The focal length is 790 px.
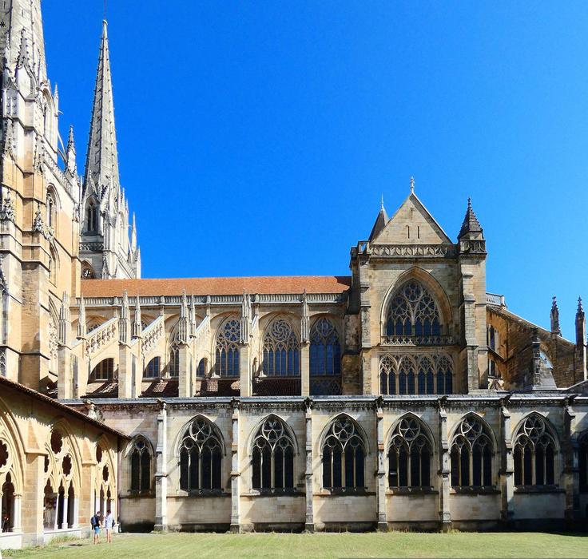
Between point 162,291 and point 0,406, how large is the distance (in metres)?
32.2

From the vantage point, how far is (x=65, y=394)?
140ft

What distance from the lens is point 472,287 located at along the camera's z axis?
47.0m

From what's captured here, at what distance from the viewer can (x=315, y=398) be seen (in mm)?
34656

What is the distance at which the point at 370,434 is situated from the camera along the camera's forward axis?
114 feet

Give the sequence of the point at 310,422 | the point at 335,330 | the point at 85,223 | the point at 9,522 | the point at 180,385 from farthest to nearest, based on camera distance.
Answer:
the point at 85,223 > the point at 335,330 > the point at 180,385 > the point at 310,422 > the point at 9,522

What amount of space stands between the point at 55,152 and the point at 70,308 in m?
12.0

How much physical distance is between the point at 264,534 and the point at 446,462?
832 cm

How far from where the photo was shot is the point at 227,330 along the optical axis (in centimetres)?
5334

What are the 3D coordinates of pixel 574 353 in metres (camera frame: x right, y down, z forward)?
(16.87, 4.44, 47.66)

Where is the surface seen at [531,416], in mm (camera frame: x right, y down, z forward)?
(10401, 5996, 34719)

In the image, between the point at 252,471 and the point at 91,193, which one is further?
the point at 91,193

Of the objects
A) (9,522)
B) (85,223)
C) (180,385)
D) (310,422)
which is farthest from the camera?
(85,223)

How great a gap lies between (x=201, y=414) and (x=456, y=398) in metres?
11.2

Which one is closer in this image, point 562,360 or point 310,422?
point 310,422

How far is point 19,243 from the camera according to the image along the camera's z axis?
159 feet

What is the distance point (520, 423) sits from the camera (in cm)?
3462

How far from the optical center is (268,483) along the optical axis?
3469cm

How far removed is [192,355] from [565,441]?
21.7 metres

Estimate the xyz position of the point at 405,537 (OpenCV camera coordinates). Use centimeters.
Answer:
(429, 992, 3055)

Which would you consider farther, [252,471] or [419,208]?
[419,208]

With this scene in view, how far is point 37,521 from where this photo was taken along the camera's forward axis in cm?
2495

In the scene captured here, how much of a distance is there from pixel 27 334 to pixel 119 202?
31017 mm
